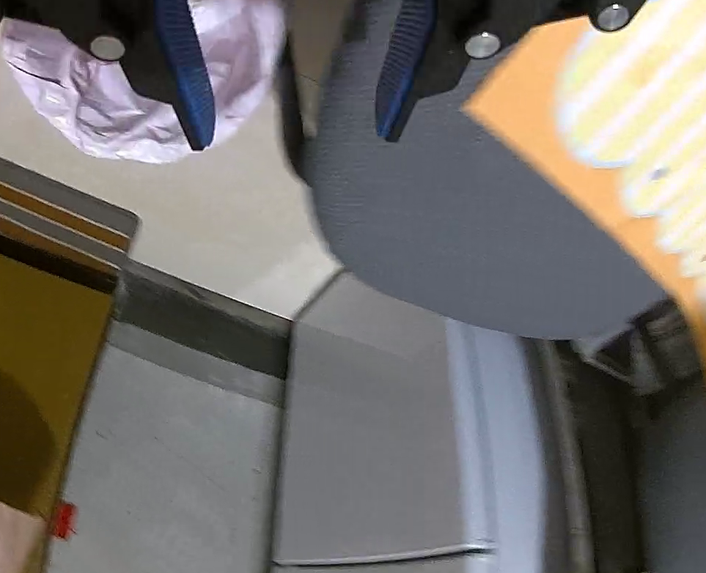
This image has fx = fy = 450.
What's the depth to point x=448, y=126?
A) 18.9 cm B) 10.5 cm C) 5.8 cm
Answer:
A) 18.9 cm
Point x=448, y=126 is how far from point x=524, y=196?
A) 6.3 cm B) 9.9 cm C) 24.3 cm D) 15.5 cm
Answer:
A) 6.3 cm
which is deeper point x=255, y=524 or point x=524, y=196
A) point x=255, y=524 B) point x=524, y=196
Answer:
A) point x=255, y=524
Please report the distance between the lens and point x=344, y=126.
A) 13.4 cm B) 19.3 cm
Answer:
B) 19.3 cm
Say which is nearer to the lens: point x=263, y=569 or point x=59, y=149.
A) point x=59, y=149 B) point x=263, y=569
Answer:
A) point x=59, y=149
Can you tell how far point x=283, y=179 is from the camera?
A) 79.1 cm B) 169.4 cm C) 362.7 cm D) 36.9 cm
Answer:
A) 79.1 cm
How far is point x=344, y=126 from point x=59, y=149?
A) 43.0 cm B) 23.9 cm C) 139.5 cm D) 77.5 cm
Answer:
D) 77.5 cm
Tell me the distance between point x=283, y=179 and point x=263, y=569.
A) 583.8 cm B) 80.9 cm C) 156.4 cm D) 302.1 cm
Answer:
B) 80.9 cm
